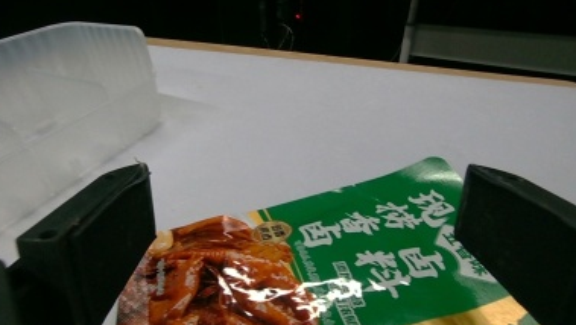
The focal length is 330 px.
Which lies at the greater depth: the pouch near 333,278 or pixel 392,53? Pixel 392,53, I'd say.
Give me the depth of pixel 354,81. About 408 millimeters from the camera.
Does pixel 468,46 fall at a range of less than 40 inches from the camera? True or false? False.
